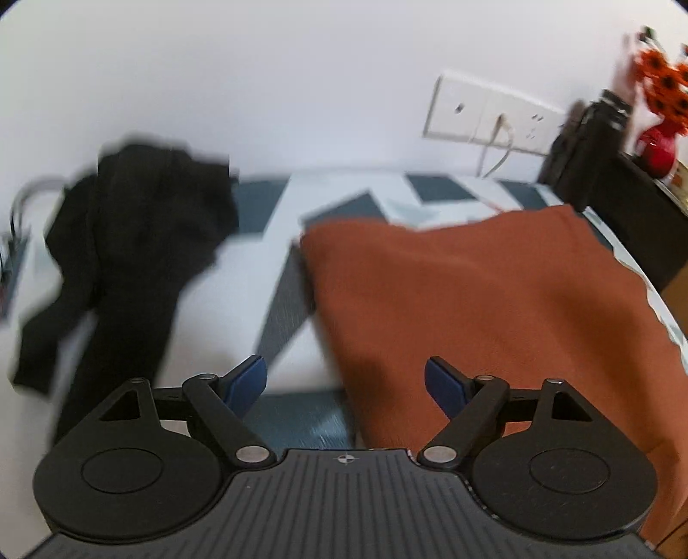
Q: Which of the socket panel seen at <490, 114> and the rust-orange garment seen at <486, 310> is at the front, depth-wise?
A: Depth-wise, of the socket panel seen at <490, 114> and the rust-orange garment seen at <486, 310>, the nearer is the rust-orange garment.
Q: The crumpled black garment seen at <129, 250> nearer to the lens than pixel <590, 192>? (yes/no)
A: Yes
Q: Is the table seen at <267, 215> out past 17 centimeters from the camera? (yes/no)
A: Yes
